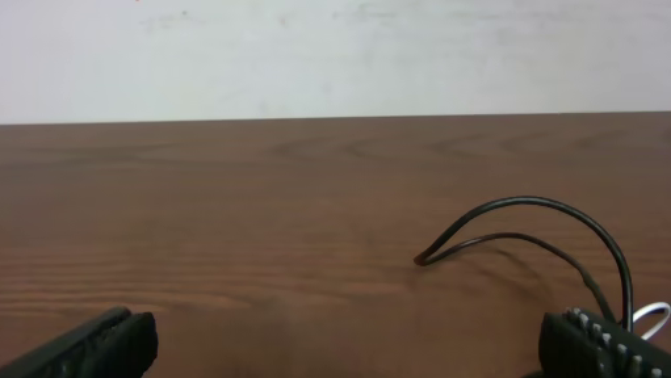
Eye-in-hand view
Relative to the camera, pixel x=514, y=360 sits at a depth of 27.9 centimetres.
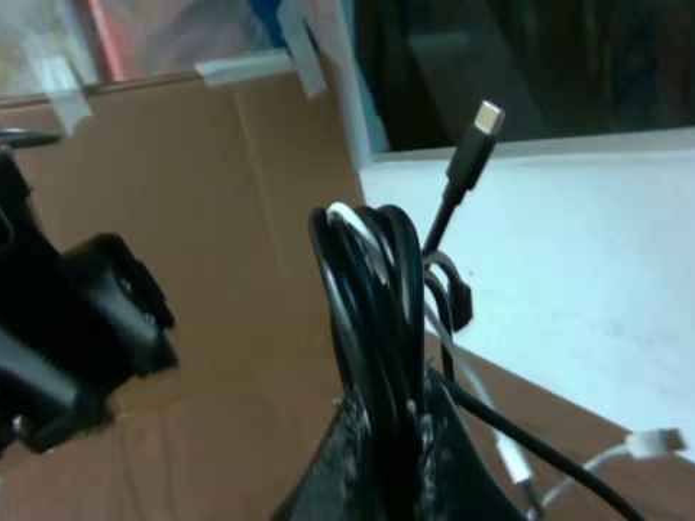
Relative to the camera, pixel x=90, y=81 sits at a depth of 85.4 centimetres.
